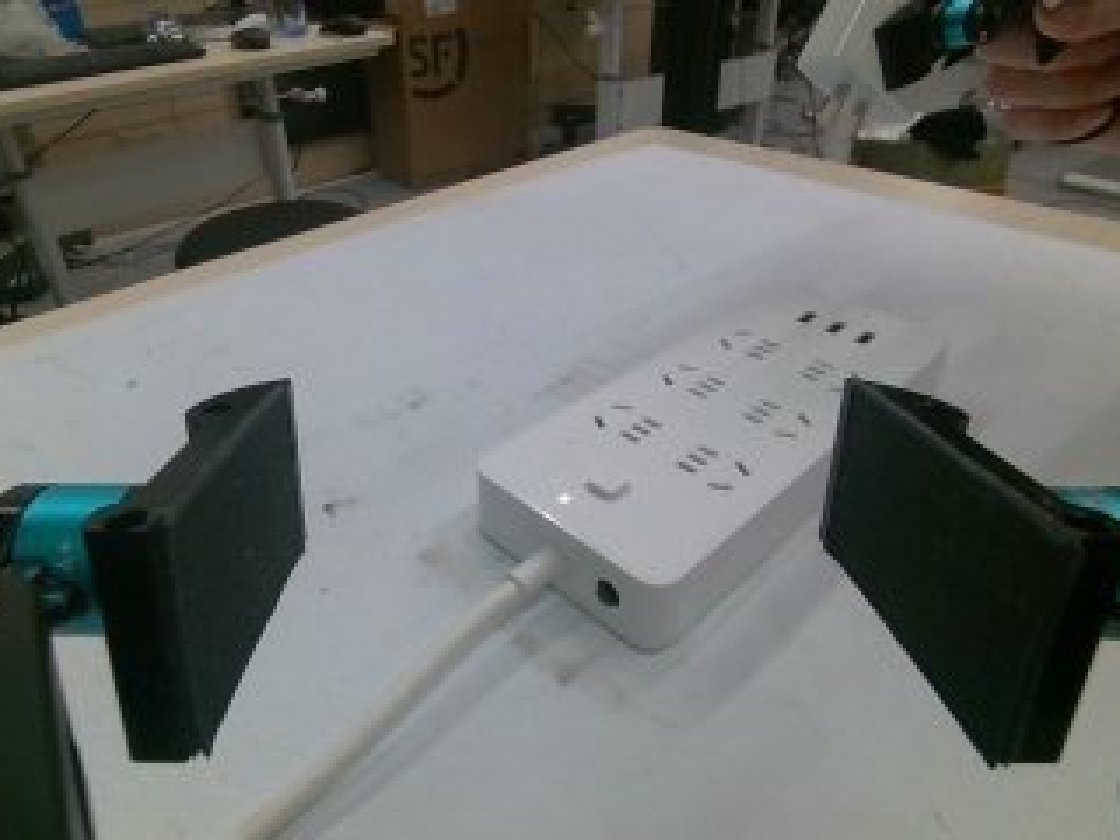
(1) Tell me if the power strip seen at (663, 481) is wider than 14 cm. Reply YES or NO.
Solution: NO
